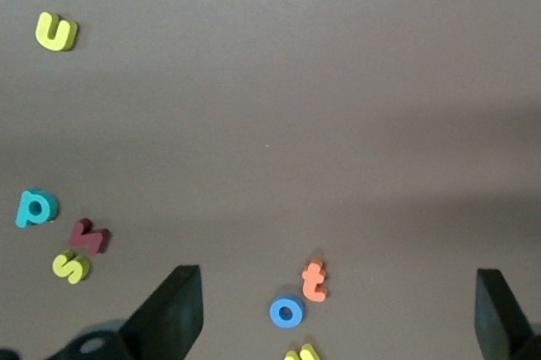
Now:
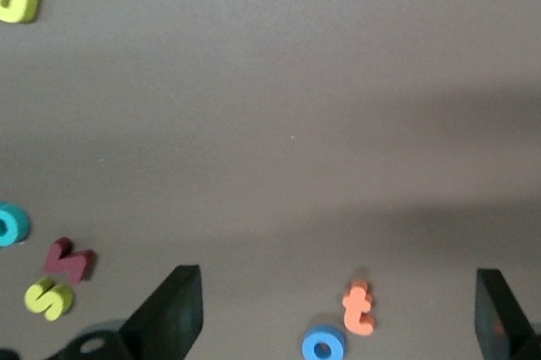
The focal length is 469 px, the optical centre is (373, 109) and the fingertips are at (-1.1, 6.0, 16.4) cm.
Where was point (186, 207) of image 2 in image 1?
[183, 197]
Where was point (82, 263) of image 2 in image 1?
[99, 239]
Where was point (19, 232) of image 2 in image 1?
[51, 213]
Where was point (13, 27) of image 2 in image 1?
[56, 53]
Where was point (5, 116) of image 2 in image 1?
[44, 122]
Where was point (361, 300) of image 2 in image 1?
[317, 274]
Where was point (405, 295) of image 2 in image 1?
[351, 271]
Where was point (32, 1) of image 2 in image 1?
[71, 35]
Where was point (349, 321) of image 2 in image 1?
[307, 291]
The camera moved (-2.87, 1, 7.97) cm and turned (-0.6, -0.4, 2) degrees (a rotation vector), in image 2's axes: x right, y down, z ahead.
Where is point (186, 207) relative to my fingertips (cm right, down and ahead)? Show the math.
Match in image 1: (183, 197)
Lens distortion: small
With the camera's turn undone = (183, 197) rotated by (0.6, 0.4, -2) degrees = (190, 198)
Shift in y = 198 - 207 = -9 px, too small to triangulate
Estimated depth ≈ 27.7 cm
Right of the camera = (x - centre x) · depth / focal length = (186 - 373) · 27.7 / 469 = -11.0 cm
Down from the camera = (y - centre y) · depth / focal length = (207 - 109) · 27.7 / 469 = 5.8 cm
From the fingertips = (right, down, depth) - fingertips = (-11.0, 5.8, 27.7) - (-1.1, 6.0, 16.4) = (-9.9, -0.2, 11.3) cm
If I closed now, would that point be between the fingertips? no
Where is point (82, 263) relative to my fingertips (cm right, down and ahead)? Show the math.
Match in image 1: (99, 239)
Lens distortion: small
With the camera's turn undone = (99, 239) rotated by (0.6, 0.4, -2) degrees = (109, 243)
Shift in x = 109 - 82 = 27 px
Pixels from centre = 109 - 373 = -264 px
Depth = (focal length · move right - pixels from centre · move ahead) / shift = (469 · (-2.87) - (-264) · 7.97) / 27 = (-1346.03 - (-2104.08)) / 27 = 758.05 / 27 = 28.1 cm
Right of the camera ≈ -17.7 cm
Down from the camera ≈ 9.4 cm
From the fingertips = (right, down, depth) - fingertips = (-17.7, 9.4, 28.1) - (-1.1, 6.0, 16.4) = (-16.6, 3.4, 11.7) cm
If I closed now, would that point be between the fingertips? no
